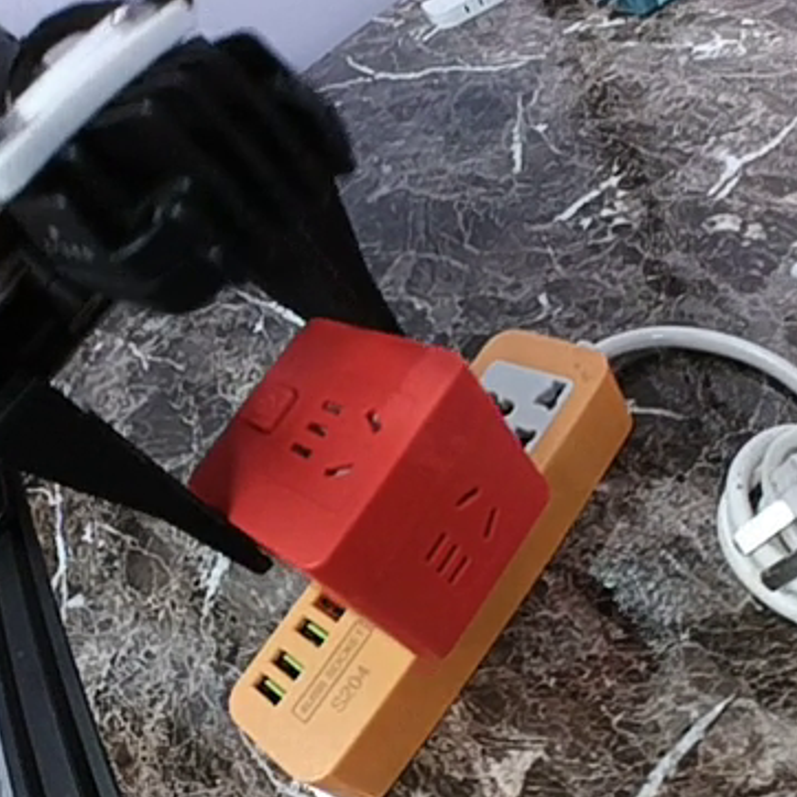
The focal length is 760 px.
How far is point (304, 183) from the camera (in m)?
0.153
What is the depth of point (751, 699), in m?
0.177
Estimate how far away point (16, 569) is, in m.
0.396
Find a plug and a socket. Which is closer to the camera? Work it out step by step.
Plug: at (370, 483), depth ≈ 15.9 cm
Socket: at (412, 670), depth ≈ 20.3 cm
Depths: 15.9 < 20.3
Answer: plug
